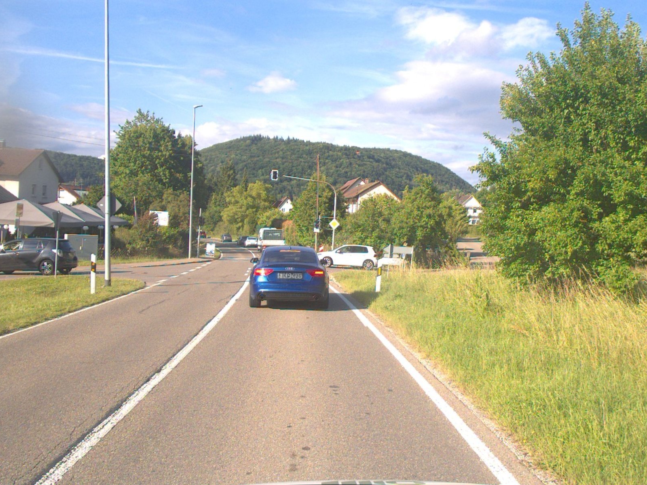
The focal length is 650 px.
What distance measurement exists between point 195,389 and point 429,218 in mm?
39945

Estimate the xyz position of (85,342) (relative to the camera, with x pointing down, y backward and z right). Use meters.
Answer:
(1.39, -9.60, -3.47)

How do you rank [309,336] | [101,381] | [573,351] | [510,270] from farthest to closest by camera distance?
[510,270]
[309,336]
[573,351]
[101,381]

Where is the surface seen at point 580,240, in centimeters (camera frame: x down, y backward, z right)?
(-5, -1317, 524)

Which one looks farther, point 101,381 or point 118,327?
point 118,327

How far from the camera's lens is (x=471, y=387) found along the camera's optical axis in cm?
690

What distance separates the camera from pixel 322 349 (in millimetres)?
9326

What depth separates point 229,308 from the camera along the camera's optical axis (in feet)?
47.1

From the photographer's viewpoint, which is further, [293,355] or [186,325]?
[186,325]

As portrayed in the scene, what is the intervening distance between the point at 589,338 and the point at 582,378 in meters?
3.42

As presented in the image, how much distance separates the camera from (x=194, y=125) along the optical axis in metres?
45.3

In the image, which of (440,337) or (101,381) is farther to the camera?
(440,337)

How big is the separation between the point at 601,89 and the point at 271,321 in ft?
27.8

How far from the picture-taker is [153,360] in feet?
26.8

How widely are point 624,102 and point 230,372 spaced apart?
33.4 feet

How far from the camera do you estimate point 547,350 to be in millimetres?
8188

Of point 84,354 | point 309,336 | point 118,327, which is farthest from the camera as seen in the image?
point 118,327

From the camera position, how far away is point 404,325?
11.3 metres

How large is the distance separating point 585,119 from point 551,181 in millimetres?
1530

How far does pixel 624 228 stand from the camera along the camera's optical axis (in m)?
13.2

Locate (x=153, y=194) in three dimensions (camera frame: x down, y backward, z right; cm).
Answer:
(-500, -7137, -1845)

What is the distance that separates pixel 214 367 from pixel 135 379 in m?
1.04

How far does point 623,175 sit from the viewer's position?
1348 cm
